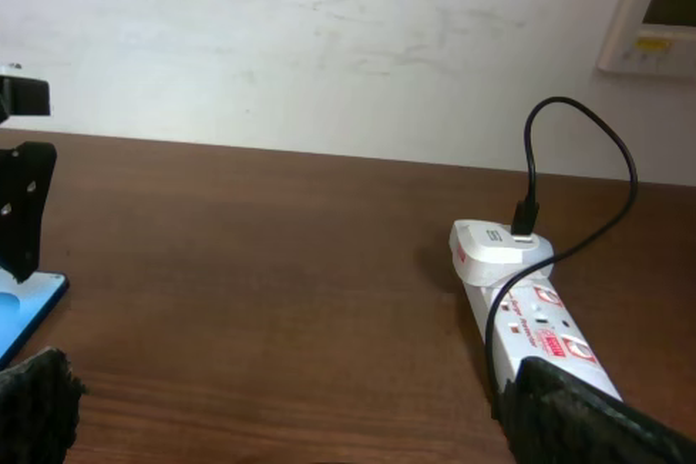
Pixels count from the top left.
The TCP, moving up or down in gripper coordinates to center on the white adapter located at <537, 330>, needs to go 13.7 centimeters down.
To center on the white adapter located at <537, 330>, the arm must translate right.
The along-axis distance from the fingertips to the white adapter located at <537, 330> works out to 18.0 centimeters.
